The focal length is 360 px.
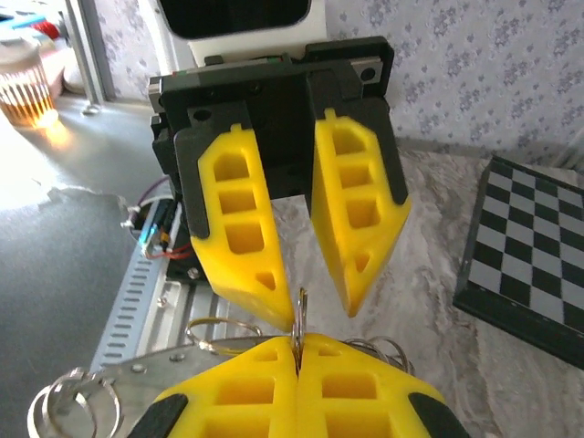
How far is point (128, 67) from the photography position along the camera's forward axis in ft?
2.164

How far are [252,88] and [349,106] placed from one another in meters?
0.036

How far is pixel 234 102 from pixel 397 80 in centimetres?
63.6

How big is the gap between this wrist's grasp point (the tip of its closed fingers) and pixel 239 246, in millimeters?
39

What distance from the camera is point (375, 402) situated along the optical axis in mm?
61

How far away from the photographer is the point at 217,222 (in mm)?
108

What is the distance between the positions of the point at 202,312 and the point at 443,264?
0.351 m

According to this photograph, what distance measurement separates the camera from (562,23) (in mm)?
611

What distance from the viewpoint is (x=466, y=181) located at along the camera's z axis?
681 mm

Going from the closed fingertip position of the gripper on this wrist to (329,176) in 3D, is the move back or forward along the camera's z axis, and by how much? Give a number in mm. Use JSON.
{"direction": "forward", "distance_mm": 23}

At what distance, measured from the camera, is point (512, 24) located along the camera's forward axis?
611 millimetres

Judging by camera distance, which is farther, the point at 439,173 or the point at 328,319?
the point at 439,173

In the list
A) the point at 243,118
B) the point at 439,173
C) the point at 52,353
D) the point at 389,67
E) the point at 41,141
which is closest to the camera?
the point at 243,118

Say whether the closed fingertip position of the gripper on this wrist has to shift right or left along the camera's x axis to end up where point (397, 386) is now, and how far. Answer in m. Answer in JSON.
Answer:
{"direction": "right", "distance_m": 0.018}

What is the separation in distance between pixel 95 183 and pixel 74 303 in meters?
0.205

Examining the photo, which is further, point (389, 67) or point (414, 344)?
point (414, 344)

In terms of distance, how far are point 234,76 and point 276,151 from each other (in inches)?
1.47

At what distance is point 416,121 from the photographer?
2.460 ft

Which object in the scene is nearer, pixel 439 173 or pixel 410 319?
pixel 410 319

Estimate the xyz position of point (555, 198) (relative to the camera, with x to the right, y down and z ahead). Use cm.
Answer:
(45.7, -3.7, 61.5)

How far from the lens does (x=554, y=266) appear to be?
1.637 ft

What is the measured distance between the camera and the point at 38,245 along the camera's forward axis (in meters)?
0.450

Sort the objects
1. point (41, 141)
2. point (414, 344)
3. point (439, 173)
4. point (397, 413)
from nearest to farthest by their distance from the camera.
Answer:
1. point (397, 413)
2. point (414, 344)
3. point (41, 141)
4. point (439, 173)

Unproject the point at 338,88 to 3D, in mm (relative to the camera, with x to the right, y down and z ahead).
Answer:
(17, -47, 129)

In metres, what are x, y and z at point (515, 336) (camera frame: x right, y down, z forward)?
(0.287, 0.151, 0.456)

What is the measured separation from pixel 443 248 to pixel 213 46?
49.9 centimetres

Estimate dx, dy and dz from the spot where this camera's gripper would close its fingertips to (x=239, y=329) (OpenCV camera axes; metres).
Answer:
(-0.063, 0.093, 0.319)
